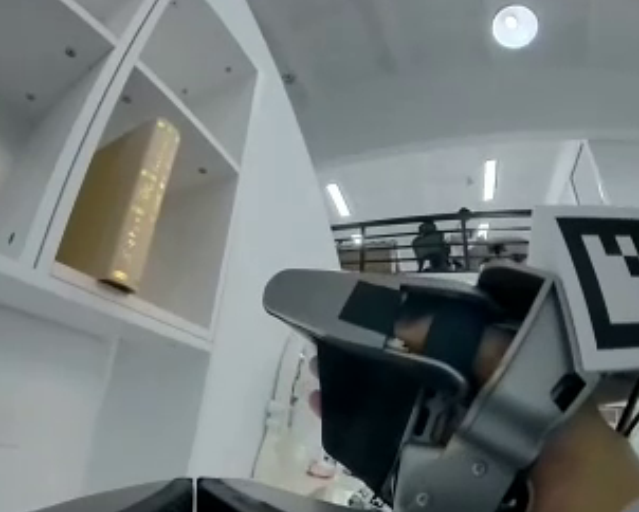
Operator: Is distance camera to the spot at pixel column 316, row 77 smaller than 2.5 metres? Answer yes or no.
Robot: no
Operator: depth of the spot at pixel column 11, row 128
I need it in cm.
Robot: Its depth is about 35.3 centimetres.
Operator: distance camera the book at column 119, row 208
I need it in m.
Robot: Close to 0.303 metres.
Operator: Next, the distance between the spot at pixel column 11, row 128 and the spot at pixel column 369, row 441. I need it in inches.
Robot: They're about 24.6 inches apart.
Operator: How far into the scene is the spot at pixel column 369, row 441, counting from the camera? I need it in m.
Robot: 0.130 metres, roughly.
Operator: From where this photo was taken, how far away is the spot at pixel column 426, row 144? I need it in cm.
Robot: Depth: 493.8 centimetres.
